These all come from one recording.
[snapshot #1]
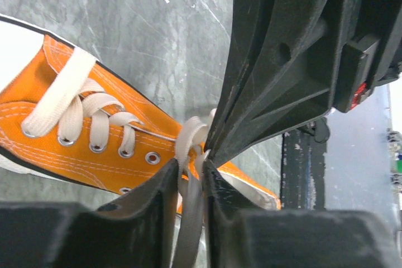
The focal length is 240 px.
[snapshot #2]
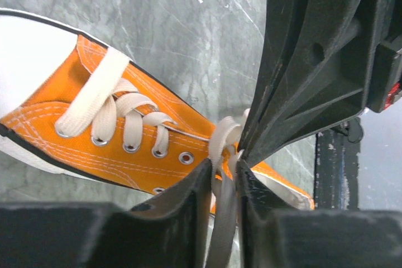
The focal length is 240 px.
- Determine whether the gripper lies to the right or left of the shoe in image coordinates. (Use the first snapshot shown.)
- right
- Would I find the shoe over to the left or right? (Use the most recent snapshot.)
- left
